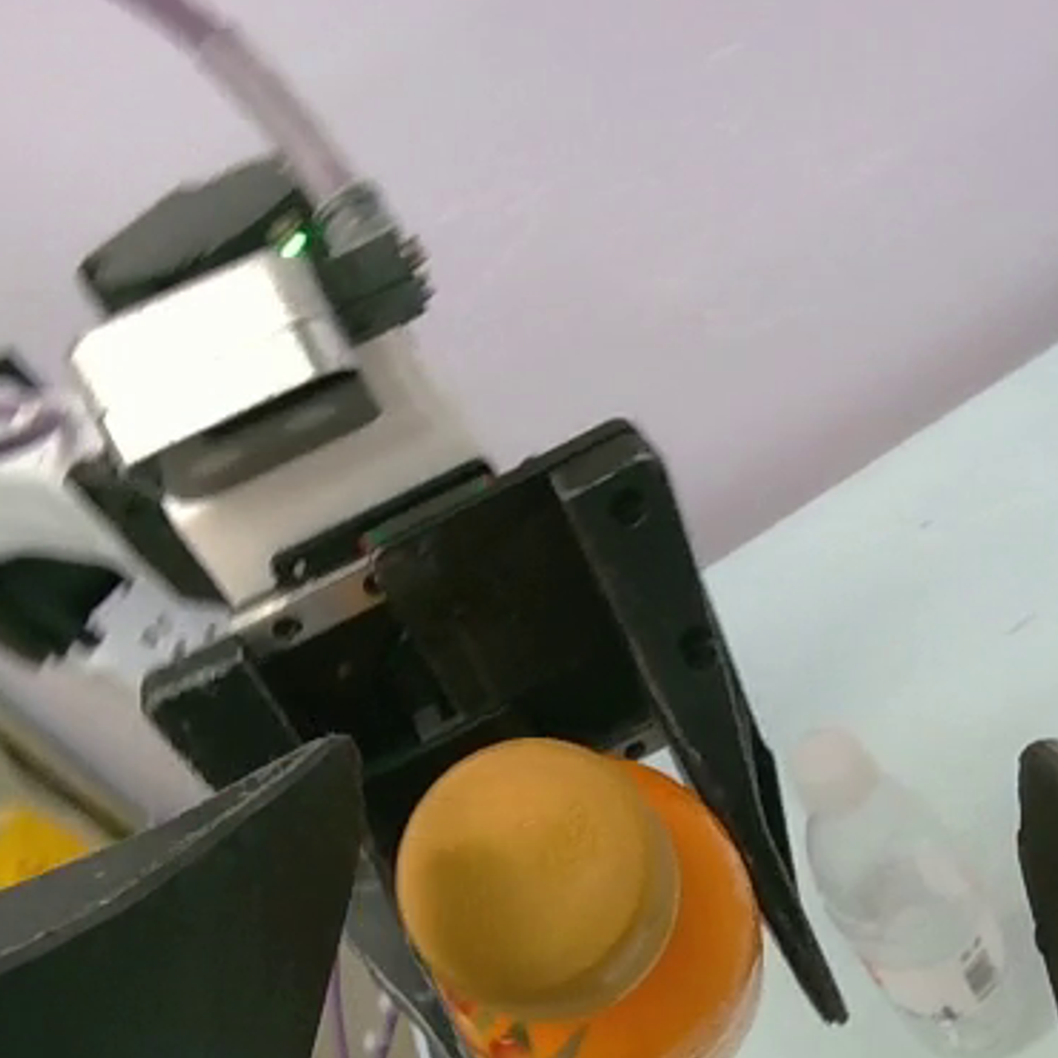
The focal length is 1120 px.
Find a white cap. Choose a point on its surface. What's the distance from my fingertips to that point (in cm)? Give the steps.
Where the fingertips would meet: at (687, 758), depth: about 14.9 cm
White cap: at (833, 767), depth: about 42.8 cm
Forward = object depth - fingertip depth = 42.8 - 14.9 = 27.9 cm
Right of the fingertips: about 5.4 cm
Down from the fingertips: about 3.5 cm
Distance = sqrt(forward^2 + right^2 + down^2) = sqrt(27.9^2 + 5.4^2 + 3.5^2) = 28.6 cm
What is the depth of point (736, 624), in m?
0.858
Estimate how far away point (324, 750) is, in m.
0.135
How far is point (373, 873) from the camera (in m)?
0.234
